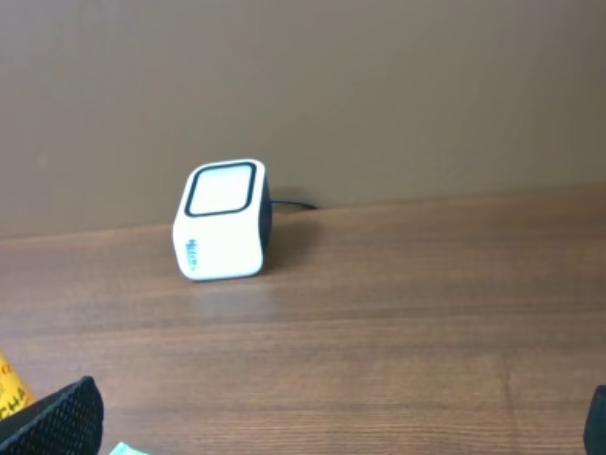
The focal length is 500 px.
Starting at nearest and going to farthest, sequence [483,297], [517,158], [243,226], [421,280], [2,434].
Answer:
[2,434]
[483,297]
[421,280]
[243,226]
[517,158]

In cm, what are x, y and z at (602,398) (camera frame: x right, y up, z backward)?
(5.4, -3.1, -8.6)

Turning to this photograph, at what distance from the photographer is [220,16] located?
0.56m

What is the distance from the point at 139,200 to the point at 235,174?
19.1cm

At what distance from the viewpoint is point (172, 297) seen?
1.677ft

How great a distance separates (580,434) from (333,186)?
41.1 centimetres

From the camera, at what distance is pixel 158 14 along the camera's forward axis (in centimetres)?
57.2

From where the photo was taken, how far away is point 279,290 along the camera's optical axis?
490 millimetres

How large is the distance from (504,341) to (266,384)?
181mm

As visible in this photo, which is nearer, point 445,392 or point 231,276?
point 445,392

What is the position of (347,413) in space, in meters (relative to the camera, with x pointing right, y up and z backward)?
(0.030, -0.125, -0.334)

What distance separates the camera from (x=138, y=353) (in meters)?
0.44

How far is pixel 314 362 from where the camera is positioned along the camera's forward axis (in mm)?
385

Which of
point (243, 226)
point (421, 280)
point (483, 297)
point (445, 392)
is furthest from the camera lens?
point (243, 226)

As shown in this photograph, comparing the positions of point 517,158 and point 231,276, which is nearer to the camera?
point 231,276

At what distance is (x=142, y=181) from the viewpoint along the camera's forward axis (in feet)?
2.21

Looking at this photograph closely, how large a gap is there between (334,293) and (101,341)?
0.21 metres

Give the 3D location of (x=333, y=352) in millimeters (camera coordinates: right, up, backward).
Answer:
(24, -97, -393)

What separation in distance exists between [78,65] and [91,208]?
7.45 inches

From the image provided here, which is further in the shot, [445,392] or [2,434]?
[445,392]

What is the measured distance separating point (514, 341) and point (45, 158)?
61.0 cm

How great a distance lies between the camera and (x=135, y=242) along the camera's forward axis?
2.134 feet

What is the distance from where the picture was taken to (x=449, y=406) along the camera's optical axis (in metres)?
0.32
